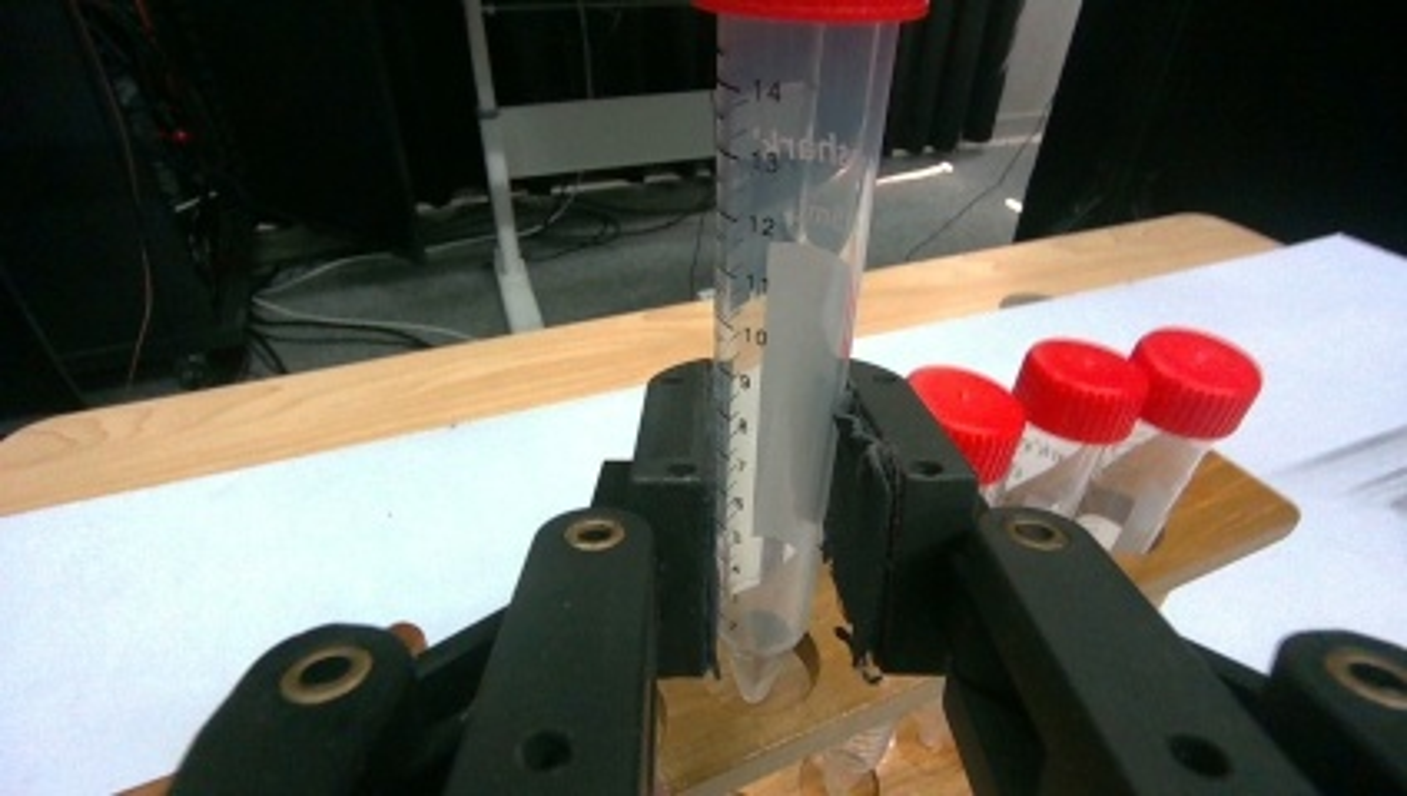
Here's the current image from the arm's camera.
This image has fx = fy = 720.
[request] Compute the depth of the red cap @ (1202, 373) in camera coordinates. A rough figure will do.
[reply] 13 centimetres
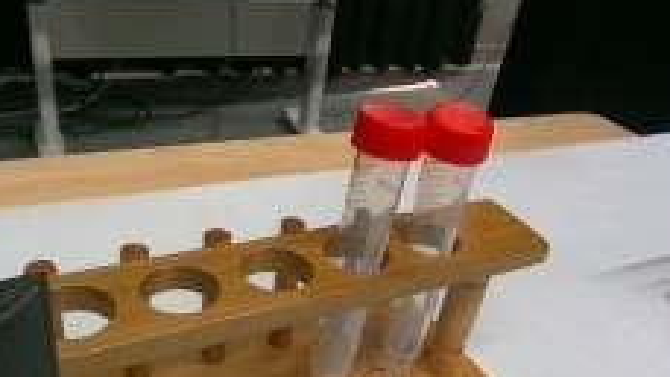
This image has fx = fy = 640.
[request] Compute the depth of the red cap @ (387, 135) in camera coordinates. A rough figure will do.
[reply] 18 centimetres
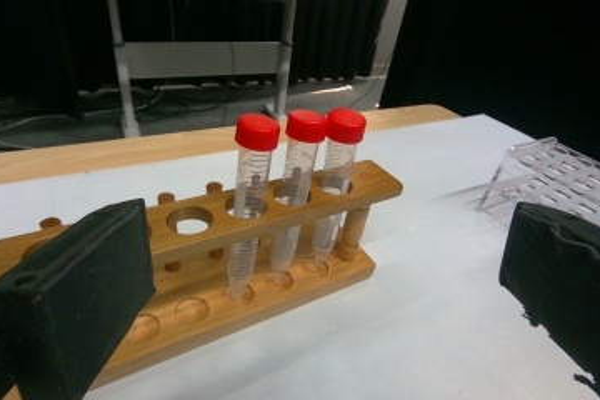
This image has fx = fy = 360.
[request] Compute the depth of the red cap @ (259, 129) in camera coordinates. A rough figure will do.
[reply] 17 centimetres
